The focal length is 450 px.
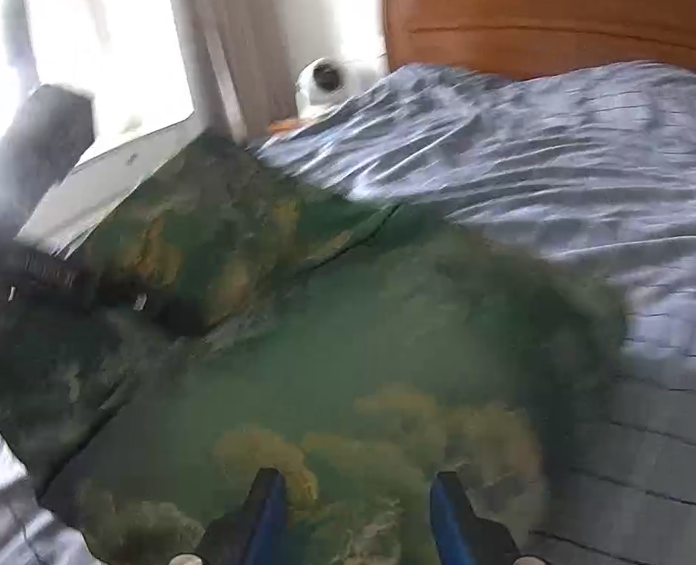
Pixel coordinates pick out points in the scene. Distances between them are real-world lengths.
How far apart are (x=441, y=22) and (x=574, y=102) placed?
74.2cm

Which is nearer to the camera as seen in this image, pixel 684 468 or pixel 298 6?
pixel 684 468

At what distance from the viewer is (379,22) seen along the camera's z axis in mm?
1749

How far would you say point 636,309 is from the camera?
14.39 inches

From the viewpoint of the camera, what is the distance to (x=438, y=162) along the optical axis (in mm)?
834

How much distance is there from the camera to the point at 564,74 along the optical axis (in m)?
1.35

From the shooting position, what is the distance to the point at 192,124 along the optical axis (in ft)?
7.13

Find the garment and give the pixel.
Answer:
(307, 383)

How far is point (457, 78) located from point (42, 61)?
7.654 feet

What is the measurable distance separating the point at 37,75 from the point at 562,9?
2.68m

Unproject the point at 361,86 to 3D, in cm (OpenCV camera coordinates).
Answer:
(6.6, -100.9, 214.8)

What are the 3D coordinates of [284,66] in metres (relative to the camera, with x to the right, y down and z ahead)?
(-0.355, -1.235, 2.325)

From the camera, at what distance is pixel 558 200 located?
0.61 m

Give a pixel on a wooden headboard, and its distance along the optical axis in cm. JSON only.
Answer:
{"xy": [599, 31], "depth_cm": 121.0}

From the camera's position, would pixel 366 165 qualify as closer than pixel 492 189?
No

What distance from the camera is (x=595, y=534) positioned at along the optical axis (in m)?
0.18

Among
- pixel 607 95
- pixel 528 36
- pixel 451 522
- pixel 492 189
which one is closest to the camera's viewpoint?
pixel 451 522

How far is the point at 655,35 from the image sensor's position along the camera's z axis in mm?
1084

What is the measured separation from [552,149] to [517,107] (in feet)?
1.34
